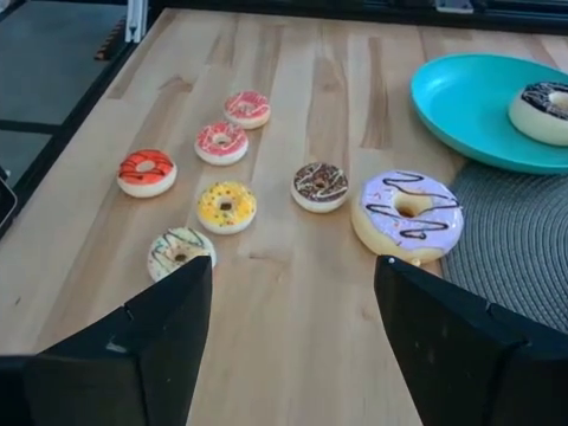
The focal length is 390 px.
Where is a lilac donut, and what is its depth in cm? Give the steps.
Pixel: (407, 220)
Edge pixels: (357, 203), (461, 230)
Apparent size = √((461 − 357)² + (230 − 203)²) = 107 px
Real size ≈ 7.7 cm
Depth = focal length × real size / apparent size = 390 × 7.7 / 107 = 28.1 cm
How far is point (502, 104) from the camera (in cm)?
41.9
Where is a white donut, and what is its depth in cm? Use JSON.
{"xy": [557, 111], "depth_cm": 36.1}
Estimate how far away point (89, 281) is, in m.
0.28
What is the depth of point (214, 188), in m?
0.32
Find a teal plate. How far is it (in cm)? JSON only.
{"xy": [465, 84], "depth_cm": 44.3}
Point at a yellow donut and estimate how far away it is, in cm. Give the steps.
Pixel: (226, 206)
Edge pixels: (198, 207), (256, 207)
Apparent size = 256 − 198 = 58 px
Real size ≈ 4.6 cm
Depth = focal length × real size / apparent size = 390 × 4.6 / 58 = 30.9 cm
